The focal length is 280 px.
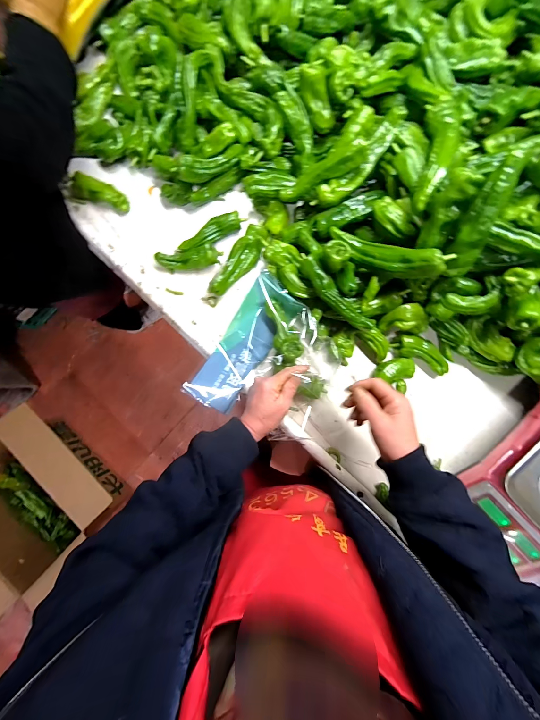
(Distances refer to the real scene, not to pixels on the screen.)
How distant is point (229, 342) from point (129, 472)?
42.89 inches

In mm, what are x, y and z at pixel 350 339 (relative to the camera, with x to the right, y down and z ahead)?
(144, -36, 500)

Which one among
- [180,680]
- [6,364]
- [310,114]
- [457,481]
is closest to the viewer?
[180,680]

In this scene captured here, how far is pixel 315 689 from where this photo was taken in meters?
0.183

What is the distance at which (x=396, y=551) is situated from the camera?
25.0 cm

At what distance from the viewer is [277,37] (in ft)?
1.612

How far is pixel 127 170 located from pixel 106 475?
1206mm

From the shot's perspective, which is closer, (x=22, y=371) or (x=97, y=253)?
(x=97, y=253)

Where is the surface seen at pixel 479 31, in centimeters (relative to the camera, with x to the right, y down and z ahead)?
(32.3, -50.5, 43.0)

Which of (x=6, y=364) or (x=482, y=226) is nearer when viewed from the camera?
(x=482, y=226)

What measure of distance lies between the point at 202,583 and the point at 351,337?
1.331 feet

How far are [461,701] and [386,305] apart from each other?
17.33 inches

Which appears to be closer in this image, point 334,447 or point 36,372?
point 334,447

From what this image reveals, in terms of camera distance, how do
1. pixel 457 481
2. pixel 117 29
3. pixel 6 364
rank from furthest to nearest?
pixel 6 364 > pixel 117 29 > pixel 457 481

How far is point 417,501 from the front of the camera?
0.331 metres

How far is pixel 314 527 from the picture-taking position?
10.73 inches

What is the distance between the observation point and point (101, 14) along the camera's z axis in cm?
53.2

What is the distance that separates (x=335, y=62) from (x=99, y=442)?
152.2 cm

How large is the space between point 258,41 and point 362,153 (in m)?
0.290

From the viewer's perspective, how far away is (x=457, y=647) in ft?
0.588

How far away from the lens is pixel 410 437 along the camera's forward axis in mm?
355

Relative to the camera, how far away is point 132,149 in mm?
524

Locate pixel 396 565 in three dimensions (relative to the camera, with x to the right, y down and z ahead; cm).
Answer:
(10.7, 17.4, 23.6)
